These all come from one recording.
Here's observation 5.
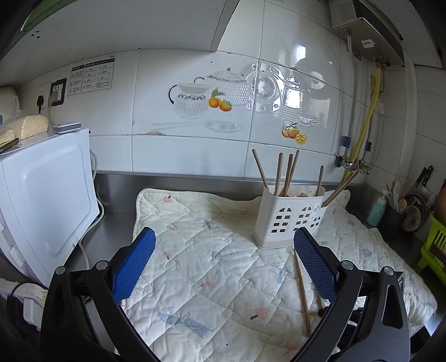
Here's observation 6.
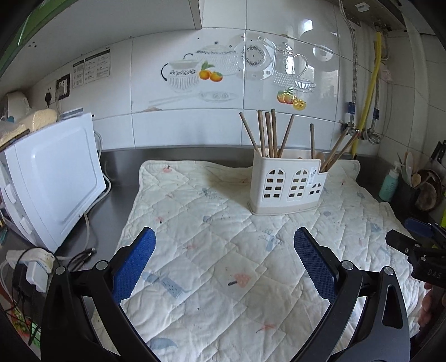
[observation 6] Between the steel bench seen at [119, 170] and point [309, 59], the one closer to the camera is point [309, 59].
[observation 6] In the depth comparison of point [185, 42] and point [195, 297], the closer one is point [195, 297].
